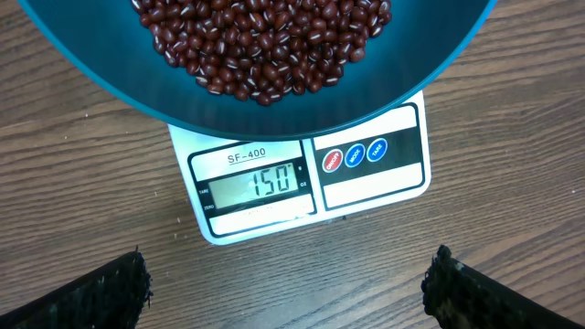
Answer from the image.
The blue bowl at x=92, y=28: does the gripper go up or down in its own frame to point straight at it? Up.
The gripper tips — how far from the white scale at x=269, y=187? 9.2 cm.
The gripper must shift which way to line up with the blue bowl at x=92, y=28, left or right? Left.
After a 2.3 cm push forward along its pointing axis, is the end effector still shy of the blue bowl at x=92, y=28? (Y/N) Y.
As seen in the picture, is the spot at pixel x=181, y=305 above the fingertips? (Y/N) N.
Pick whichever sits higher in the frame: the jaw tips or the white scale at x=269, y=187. The white scale at x=269, y=187.
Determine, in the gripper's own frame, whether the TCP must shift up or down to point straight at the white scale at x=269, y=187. Down.
